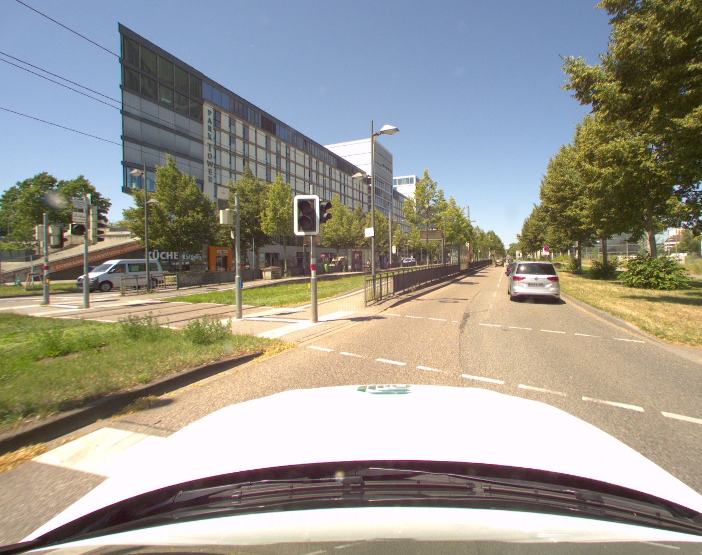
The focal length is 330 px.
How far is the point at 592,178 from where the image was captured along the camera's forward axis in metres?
19.3

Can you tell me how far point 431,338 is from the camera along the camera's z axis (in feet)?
22.4

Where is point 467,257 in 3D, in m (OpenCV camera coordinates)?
(11.63, -1.94, 31.83)

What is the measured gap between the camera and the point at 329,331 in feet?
24.7

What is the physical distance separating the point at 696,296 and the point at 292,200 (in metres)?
24.4

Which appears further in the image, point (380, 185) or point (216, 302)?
point (216, 302)

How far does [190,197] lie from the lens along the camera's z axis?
1190 inches

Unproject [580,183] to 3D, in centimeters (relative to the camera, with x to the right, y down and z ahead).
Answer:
(1715, -691, 2282)

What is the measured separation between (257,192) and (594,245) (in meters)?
35.4

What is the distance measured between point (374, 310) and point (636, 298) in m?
10.1

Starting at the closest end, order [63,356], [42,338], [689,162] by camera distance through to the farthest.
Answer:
[63,356] < [42,338] < [689,162]

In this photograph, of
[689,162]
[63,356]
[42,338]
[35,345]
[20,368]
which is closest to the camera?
[20,368]

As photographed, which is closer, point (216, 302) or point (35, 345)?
point (35, 345)

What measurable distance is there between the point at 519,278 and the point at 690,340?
5.80m

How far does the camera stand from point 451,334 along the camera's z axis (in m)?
7.23

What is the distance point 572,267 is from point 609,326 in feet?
140

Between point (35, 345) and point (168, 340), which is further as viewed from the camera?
point (35, 345)

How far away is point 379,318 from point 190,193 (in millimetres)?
27870

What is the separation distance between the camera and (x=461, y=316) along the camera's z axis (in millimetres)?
9589

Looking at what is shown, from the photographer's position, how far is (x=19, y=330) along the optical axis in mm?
8486

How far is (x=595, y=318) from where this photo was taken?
8794 millimetres

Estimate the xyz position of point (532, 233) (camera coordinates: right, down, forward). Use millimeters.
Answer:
(40636, -9623, 69973)

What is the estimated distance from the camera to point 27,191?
62900 mm
